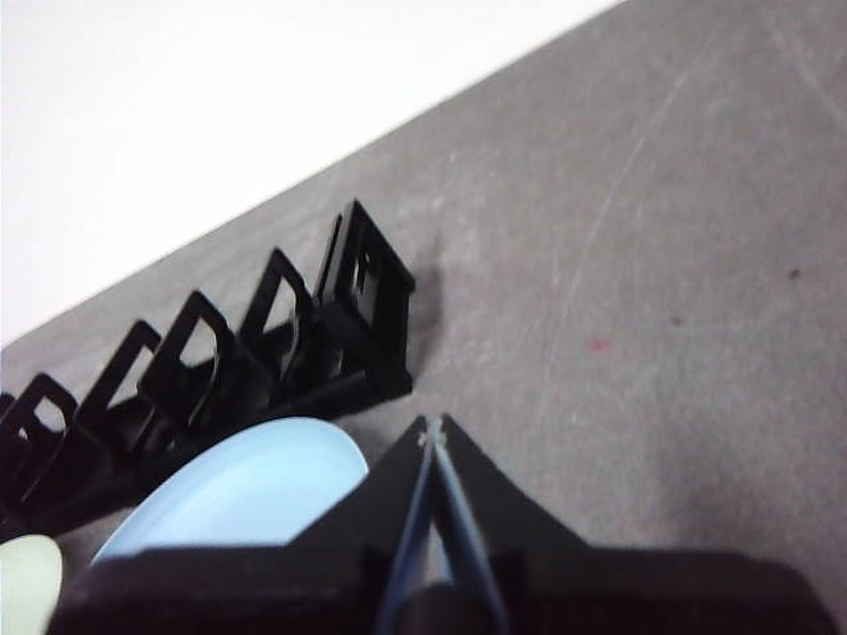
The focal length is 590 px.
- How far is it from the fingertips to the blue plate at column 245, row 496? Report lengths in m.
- 0.24m.
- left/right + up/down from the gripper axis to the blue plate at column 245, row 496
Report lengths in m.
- Left 0.10m, then down 0.14m.
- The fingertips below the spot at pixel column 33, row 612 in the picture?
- No.
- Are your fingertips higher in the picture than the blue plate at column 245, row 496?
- Yes.
